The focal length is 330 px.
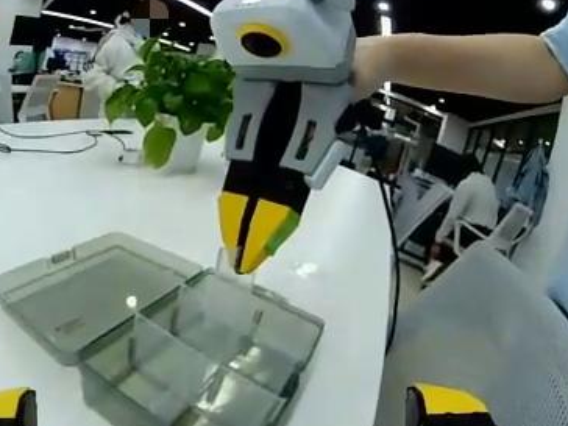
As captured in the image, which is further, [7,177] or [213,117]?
[213,117]

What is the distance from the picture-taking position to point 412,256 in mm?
2981

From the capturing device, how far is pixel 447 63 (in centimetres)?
24.8

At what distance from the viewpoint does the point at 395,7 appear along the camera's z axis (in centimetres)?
350.1

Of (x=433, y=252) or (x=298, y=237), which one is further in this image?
(x=433, y=252)

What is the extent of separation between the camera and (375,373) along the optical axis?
0.29 metres

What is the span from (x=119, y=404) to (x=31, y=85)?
2.89 metres

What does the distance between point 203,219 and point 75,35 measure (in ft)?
17.95

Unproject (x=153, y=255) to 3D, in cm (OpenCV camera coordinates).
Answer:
(-12.6, 4.0, 30.0)

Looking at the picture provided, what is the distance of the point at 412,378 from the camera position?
283 mm

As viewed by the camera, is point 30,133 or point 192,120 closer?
point 192,120

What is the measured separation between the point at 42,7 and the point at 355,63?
5.89m

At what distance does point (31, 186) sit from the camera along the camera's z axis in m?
0.41

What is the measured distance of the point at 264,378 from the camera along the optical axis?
23.7 cm

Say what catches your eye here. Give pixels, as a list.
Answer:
- box (111, 383)

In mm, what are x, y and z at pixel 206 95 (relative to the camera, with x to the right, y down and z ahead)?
(-148, -241, 627)

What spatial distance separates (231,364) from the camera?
23.9 centimetres

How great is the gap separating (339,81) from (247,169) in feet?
0.26
